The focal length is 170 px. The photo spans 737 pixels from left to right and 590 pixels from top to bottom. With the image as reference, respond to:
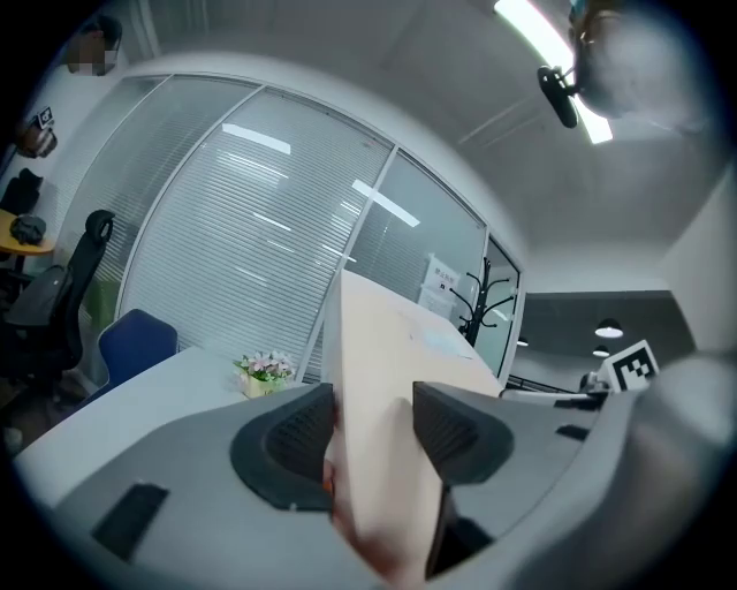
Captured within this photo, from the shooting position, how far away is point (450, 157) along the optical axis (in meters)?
1.239

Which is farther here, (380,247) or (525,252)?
(525,252)

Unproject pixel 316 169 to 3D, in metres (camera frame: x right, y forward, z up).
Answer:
(-0.301, 0.820, 0.696)

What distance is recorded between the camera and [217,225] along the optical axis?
0.635 meters

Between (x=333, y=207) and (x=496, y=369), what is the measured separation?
2114 mm

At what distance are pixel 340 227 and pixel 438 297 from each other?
75.7 centimetres

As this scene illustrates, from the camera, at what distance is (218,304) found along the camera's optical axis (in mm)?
646

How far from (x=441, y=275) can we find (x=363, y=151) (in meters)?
0.979

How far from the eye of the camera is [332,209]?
2.816ft

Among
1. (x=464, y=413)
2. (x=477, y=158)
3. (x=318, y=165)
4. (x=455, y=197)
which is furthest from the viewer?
(x=477, y=158)

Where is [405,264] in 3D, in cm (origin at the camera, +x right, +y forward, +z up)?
(21.7, 103.4, 18.6)

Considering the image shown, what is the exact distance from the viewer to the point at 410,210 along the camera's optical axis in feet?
3.460

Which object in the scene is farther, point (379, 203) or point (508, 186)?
point (508, 186)

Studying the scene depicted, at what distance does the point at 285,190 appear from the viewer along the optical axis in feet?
2.495

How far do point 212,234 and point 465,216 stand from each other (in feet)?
5.639

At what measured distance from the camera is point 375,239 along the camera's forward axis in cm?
95.8

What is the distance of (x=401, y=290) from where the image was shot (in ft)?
3.348

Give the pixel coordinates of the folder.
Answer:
[385,380]
